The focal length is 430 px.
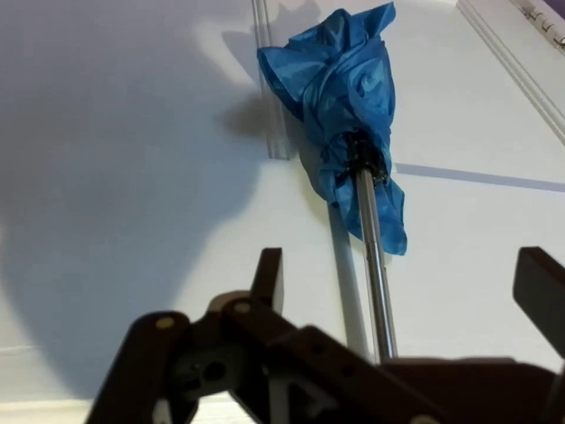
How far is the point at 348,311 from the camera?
10.34 inches

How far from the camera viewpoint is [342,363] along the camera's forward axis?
0.284 feet

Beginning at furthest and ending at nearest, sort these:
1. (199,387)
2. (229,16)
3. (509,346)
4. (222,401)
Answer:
1. (229,16)
2. (509,346)
3. (222,401)
4. (199,387)

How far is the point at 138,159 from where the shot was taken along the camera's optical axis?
0.314 metres

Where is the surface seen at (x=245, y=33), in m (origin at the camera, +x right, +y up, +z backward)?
(-0.041, 0.199, -0.487)

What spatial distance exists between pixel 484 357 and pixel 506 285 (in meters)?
0.072

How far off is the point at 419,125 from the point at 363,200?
204 mm

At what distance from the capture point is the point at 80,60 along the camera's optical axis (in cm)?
38.4

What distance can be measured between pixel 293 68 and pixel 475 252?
201 mm

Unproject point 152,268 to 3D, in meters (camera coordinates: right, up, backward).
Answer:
(-0.075, -0.033, -0.257)

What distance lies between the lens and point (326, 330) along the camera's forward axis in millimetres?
251

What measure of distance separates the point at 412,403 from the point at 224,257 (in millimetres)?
208

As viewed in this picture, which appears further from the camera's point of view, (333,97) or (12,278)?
(333,97)

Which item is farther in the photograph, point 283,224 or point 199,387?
point 283,224

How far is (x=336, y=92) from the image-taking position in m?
0.324

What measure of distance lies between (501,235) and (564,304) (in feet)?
0.784

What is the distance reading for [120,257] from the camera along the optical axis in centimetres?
25.7

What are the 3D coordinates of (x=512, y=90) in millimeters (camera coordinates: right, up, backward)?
(307, 163, -554)

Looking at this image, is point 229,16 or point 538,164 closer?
point 538,164

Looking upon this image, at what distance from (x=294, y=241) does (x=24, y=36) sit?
301mm

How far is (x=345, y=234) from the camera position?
0.305 metres

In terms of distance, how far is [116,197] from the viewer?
0.938 feet

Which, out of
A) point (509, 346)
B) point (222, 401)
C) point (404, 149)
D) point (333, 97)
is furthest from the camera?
point (404, 149)
